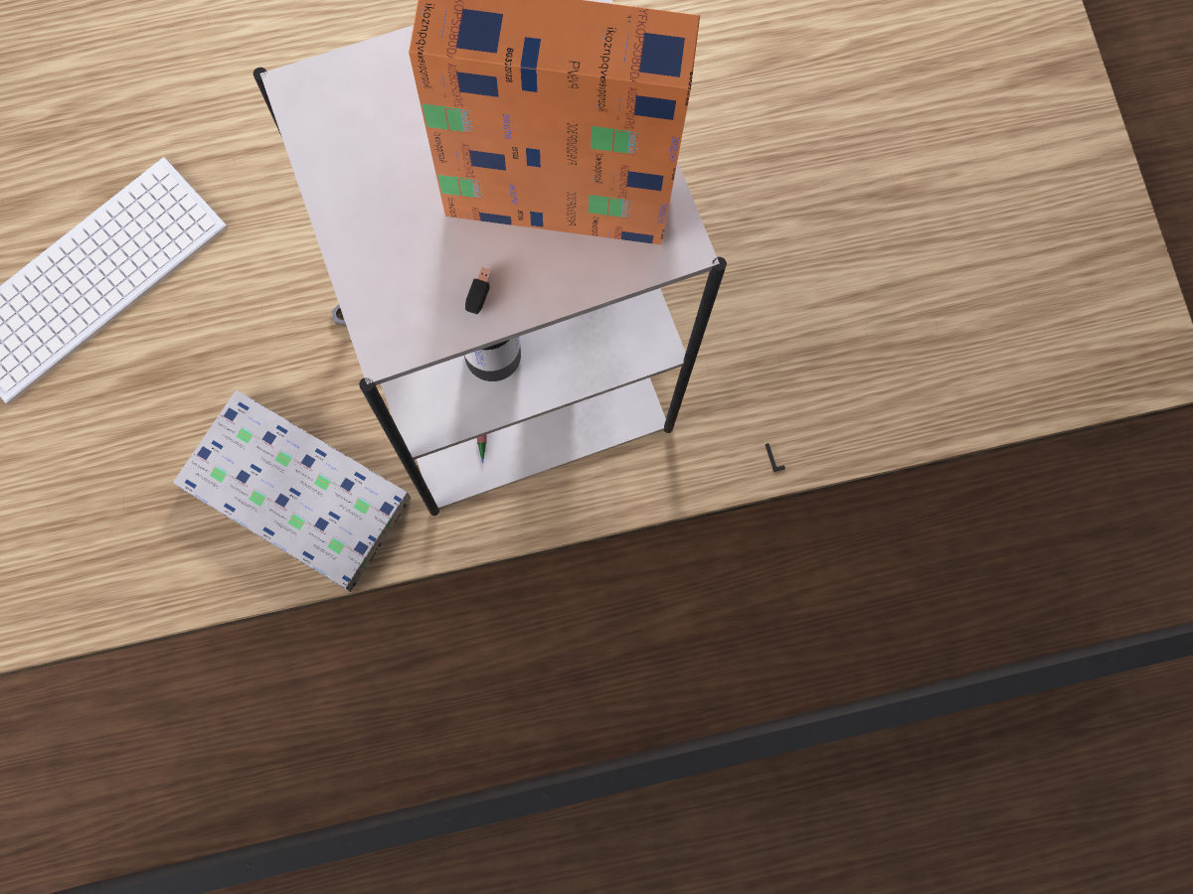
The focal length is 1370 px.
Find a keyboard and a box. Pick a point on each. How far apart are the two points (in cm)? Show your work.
Keyboard: at (98, 273), depth ≈ 176.7 cm
Box: at (292, 490), depth ≈ 168.6 cm
Gap in the image plane ≈ 38.6 cm
Depth gap = 176.7 - 168.6 = 8.1 cm
Distance = sqrt(gap in the image plane^2 + depth gap^2) = sqrt(38.6^2 + 8.1^2) = 39.4 cm
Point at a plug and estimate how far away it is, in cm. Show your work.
Pixel: (478, 292)
Opposite edges: (470, 312), (486, 269)
Apparent size = sqrt((486 - 470)^2 + (312 - 269)^2) = 46 px
Actual size ≈ 4.0 cm
Depth = focal length * actual size / apparent size = 1370 * 4.0 / 46 = 119.1 cm
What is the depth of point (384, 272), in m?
1.160
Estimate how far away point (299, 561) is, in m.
1.708
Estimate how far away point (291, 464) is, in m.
1.693
